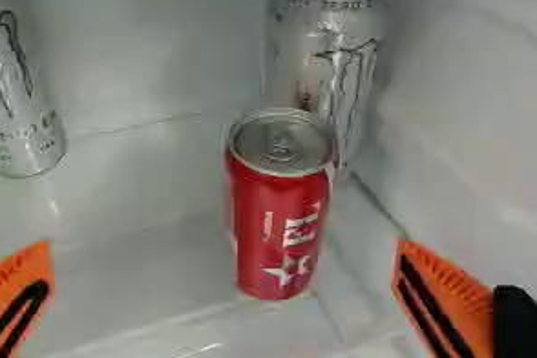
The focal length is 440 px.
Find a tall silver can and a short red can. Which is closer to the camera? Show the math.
Tall silver can: at (333, 63), depth ≈ 23.4 cm
Short red can: at (278, 209), depth ≈ 20.6 cm
Depths: 20.6 < 23.4
Answer: short red can
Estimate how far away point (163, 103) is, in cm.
41.7
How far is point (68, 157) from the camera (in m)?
0.413
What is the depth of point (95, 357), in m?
0.403
